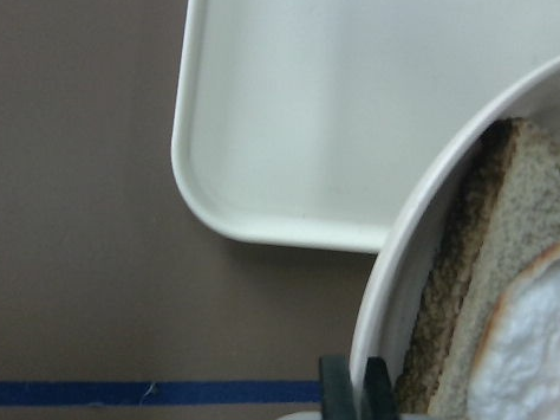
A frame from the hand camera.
Pixel 112,366 lies at roughly 22.6 centimetres from the camera.
Looking through the camera, pixel 165,120 is about 21.9 centimetres away.
The nearer to the camera, of pixel 462,342 and pixel 363,52, is pixel 462,342.
In this image, the depth of pixel 277,122 is roughly 22.6 centimetres.
